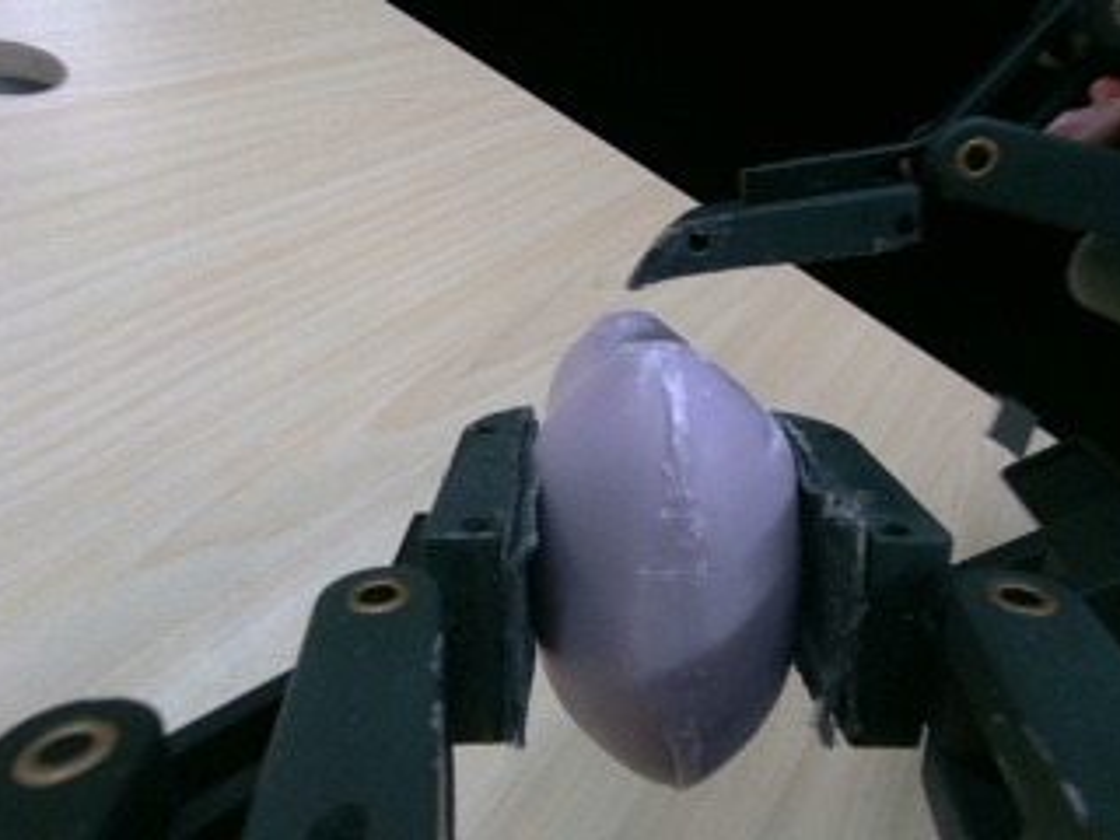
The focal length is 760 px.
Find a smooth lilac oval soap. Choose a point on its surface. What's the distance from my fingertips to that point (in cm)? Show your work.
Where the fingertips would meet: at (656, 470), depth ≈ 11.4 cm
Smooth lilac oval soap: at (666, 568), depth ≈ 7.6 cm
Forward = object depth - fingertip depth = 7.6 - 11.4 = -3.8 cm
Right of the fingertips ≈ -0.2 cm
Down from the fingertips ≈ 0.7 cm
Distance = √(forward² + right² + down²) = √((-3.8)² + (-0.2)² + 0.7²) = 3.9 cm
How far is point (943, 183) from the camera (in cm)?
10.2
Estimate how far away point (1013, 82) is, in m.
0.104
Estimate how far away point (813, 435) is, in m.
0.098
